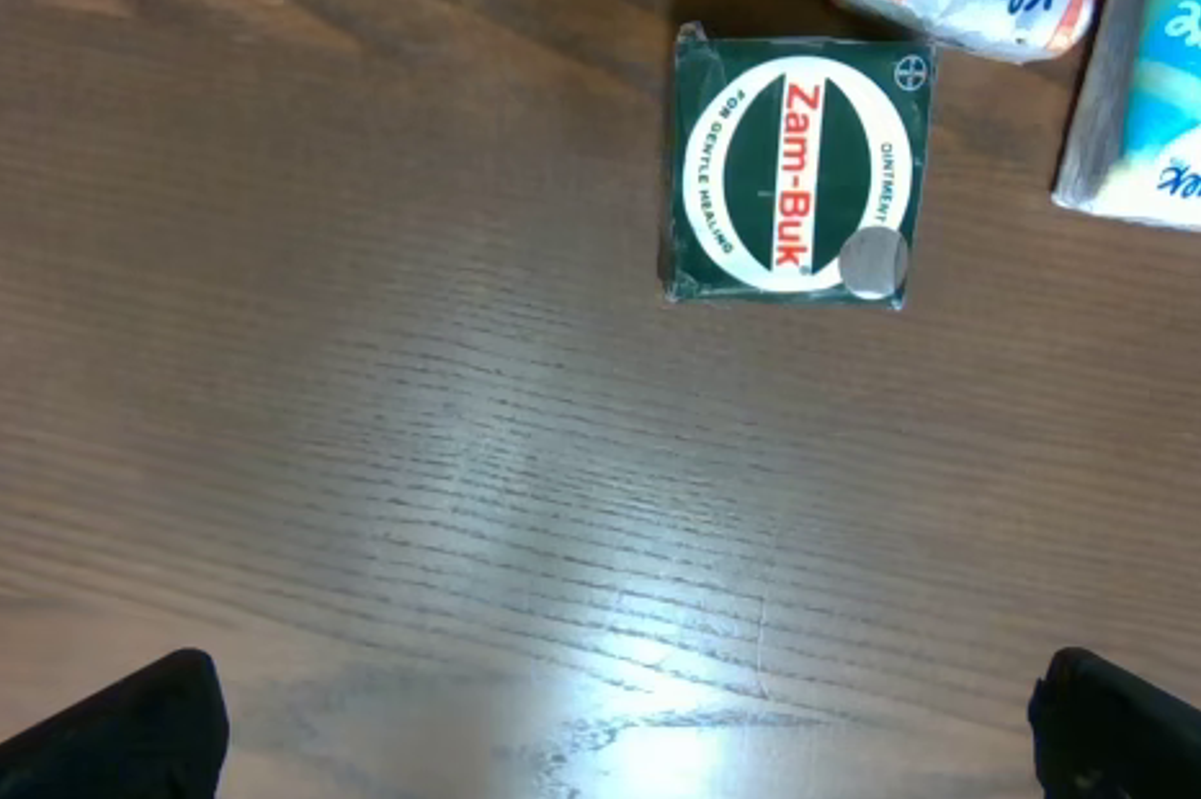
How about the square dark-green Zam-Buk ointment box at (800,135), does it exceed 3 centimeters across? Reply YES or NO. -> YES
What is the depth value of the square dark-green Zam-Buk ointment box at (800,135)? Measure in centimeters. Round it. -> 20 centimeters
